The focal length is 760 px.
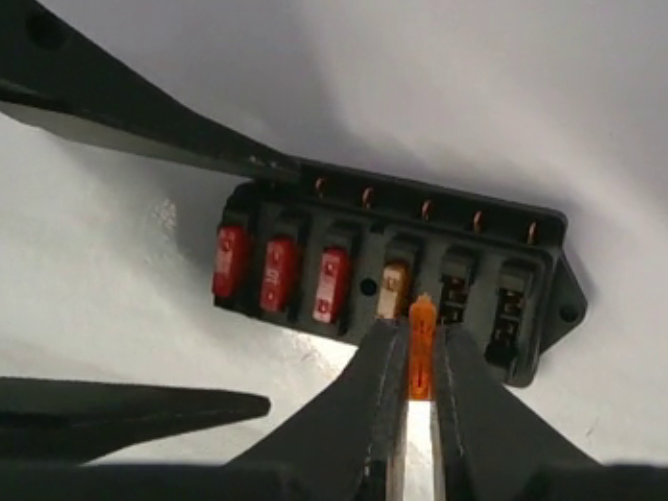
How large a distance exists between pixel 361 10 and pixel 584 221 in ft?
0.286

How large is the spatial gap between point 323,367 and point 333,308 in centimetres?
5.2

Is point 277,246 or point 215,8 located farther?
point 215,8

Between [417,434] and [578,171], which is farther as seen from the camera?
[578,171]

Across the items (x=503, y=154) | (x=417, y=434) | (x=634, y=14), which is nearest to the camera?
(x=417, y=434)

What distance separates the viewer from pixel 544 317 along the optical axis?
0.197 meters

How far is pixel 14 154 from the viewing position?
27.7 centimetres

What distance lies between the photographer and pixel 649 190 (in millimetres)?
195

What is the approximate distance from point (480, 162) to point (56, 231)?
15.4 centimetres

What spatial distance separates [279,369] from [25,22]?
0.136 meters

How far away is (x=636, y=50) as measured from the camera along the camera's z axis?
18.9 cm

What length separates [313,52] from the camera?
224 mm

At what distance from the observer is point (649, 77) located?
7.44 inches

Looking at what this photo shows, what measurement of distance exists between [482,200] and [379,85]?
1.81 inches

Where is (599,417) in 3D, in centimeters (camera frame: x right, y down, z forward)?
(7.8, 4.9, 21.3)

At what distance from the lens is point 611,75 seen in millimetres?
193

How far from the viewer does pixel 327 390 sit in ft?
0.343

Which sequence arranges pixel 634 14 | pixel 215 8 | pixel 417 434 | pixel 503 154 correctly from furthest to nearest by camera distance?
pixel 215 8
pixel 503 154
pixel 634 14
pixel 417 434

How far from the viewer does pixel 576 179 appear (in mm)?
201

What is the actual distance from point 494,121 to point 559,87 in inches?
0.80

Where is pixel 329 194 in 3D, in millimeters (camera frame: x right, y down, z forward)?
(-1, -16, 216)

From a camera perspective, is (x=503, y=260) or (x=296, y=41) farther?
(x=296, y=41)

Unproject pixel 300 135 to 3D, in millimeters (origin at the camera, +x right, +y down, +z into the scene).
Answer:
(-10, -35, 231)
